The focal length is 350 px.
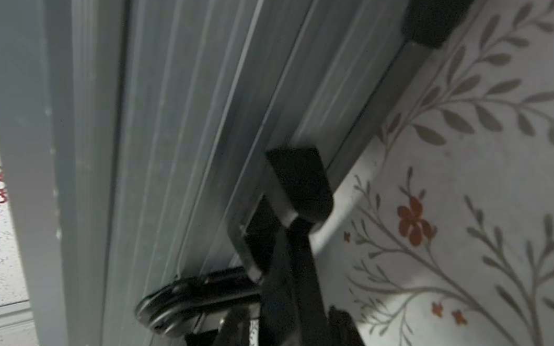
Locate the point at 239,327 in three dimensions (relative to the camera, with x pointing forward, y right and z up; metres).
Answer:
(0.088, -0.009, -0.034)

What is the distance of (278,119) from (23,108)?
0.171ft

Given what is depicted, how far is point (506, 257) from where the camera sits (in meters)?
0.084

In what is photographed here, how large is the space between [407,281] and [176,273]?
7.8 cm

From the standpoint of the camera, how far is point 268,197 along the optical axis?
0.096m

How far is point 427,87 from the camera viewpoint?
98 mm

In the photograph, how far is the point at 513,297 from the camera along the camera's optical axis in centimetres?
8.4

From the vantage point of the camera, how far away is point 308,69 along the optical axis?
0.078m

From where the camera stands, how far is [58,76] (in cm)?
6.1

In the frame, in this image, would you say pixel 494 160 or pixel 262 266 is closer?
pixel 494 160

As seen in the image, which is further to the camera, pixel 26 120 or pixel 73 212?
pixel 73 212

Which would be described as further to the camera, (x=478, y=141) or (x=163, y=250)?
(x=163, y=250)

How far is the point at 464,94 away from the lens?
0.289 ft

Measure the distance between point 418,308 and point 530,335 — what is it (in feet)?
0.103

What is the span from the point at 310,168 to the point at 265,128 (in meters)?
0.017

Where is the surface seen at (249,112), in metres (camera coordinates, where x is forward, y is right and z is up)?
(0.083, -0.006, 0.014)

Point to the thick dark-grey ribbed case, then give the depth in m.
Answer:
(172,98), 0.072 m

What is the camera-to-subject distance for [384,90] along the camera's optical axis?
0.308ft
